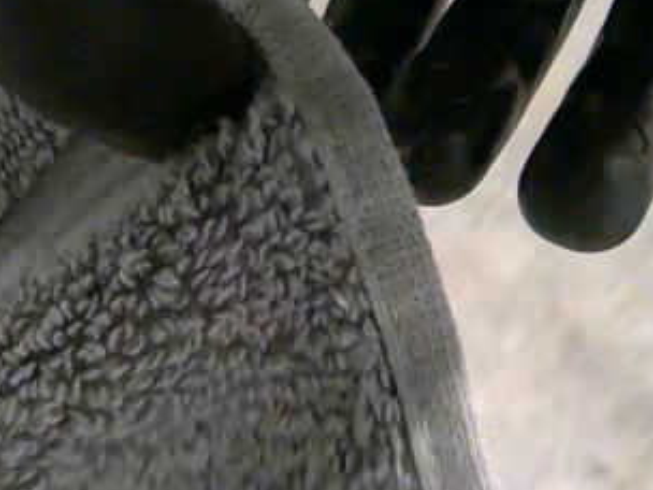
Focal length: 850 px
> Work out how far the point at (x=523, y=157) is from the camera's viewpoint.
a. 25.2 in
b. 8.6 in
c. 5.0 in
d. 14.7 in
a
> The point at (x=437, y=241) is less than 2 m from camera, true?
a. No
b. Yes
b
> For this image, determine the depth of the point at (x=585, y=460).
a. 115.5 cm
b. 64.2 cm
b
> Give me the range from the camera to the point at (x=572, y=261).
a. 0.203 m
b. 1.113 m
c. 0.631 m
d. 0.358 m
c
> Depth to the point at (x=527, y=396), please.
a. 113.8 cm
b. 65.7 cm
b
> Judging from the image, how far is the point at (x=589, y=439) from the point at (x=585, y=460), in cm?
1.8 cm
